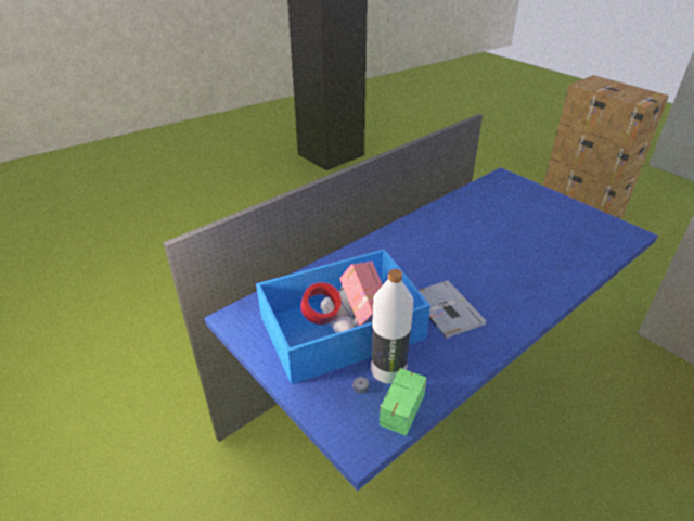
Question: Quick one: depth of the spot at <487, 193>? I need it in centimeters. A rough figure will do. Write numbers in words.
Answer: One hundred ninety-nine centimetres

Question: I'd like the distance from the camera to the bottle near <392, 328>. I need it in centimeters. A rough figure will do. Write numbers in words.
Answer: One hundred sixteen centimetres

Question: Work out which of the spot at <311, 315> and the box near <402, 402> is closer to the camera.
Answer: The box near <402, 402>

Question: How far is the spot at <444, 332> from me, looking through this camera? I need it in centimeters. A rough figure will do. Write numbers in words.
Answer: One hundred forty centimetres

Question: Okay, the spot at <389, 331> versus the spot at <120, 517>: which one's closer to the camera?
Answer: The spot at <389, 331>

